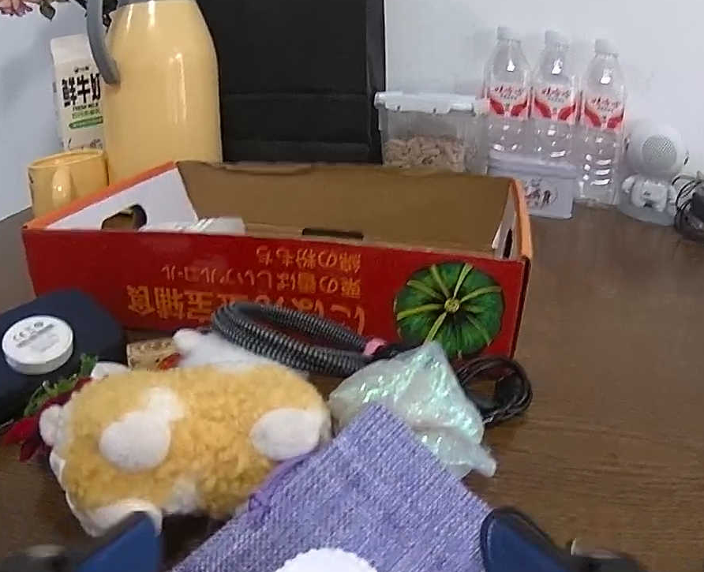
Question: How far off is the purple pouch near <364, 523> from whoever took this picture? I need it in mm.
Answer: Roughly 179 mm

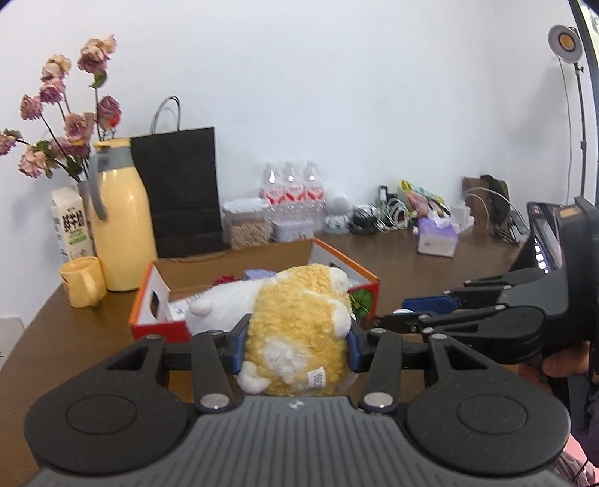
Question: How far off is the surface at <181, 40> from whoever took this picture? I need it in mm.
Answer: Roughly 585 mm

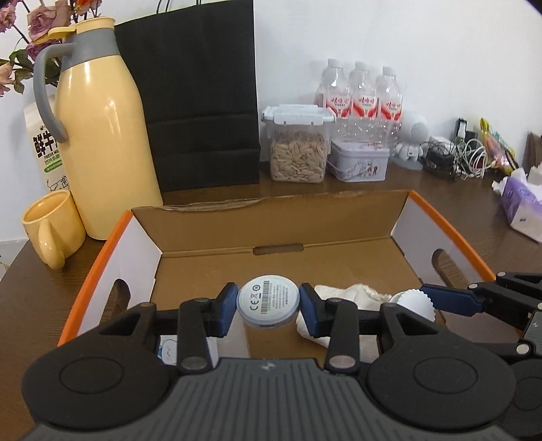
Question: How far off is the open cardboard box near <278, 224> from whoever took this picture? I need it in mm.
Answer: Roughly 279 mm

